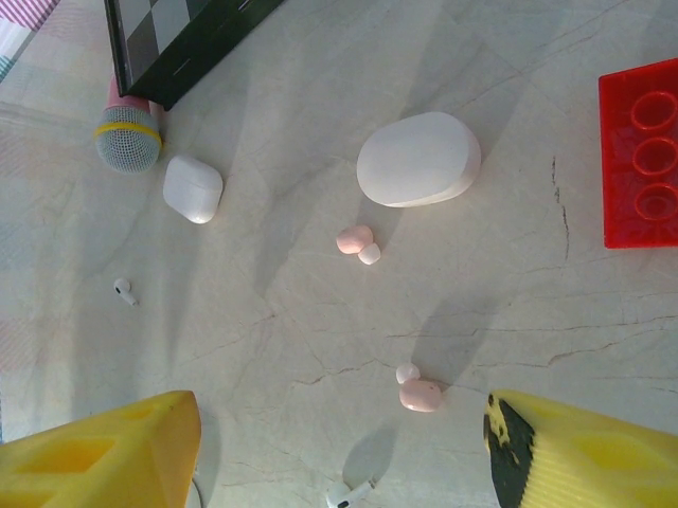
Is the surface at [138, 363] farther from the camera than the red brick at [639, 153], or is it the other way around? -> The surface at [138, 363].
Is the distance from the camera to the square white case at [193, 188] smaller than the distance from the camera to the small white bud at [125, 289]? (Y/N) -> Y.
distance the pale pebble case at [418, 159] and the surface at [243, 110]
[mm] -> 167 millimetres.
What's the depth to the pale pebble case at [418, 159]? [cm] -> 19.3 centimetres.
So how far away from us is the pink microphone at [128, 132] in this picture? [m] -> 0.334 metres.
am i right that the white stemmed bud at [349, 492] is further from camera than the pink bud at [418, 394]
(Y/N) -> Y.
